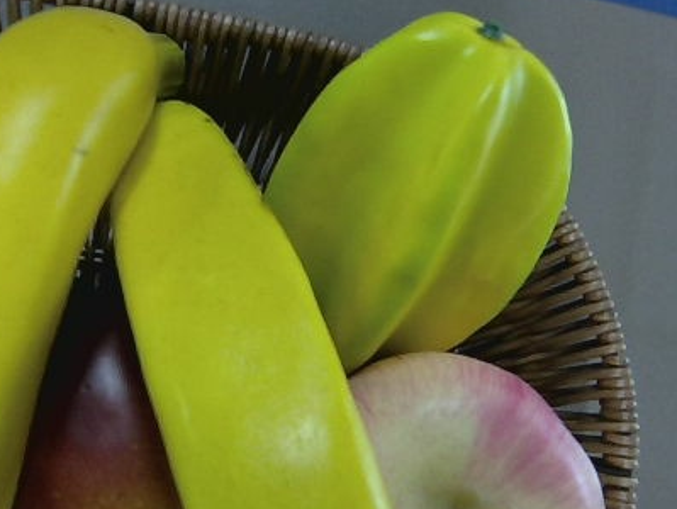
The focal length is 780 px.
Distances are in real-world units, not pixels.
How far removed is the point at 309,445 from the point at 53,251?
0.181ft

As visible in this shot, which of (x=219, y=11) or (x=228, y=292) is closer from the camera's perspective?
(x=228, y=292)

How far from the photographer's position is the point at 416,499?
0.567 ft

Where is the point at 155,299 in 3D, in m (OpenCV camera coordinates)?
(-0.033, 0.008, 0.137)

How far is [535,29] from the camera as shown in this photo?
0.297 m

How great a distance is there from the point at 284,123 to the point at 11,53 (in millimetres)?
107

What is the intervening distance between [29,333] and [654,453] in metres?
0.231

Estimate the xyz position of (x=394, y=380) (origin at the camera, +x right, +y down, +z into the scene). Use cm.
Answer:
(1.3, 2.9, 18.2)

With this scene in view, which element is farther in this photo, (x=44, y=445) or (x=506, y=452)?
(x=506, y=452)

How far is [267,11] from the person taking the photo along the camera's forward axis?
275 mm

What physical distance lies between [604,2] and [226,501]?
0.254 metres

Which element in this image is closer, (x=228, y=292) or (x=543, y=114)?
(x=228, y=292)

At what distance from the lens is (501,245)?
0.614ft

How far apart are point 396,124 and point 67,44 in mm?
71

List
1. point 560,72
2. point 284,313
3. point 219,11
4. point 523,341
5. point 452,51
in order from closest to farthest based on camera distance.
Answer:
1. point 284,313
2. point 452,51
3. point 523,341
4. point 219,11
5. point 560,72

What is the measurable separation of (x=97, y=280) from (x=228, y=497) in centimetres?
5.3

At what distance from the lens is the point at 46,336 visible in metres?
0.135

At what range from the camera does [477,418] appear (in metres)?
0.180

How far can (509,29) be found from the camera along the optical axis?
0.295 metres

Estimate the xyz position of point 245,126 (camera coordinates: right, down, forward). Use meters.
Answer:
(-0.028, -0.039, 0.239)

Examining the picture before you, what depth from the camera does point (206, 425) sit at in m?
0.127

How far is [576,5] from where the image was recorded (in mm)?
303

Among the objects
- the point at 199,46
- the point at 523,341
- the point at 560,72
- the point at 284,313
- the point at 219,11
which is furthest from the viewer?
the point at 560,72
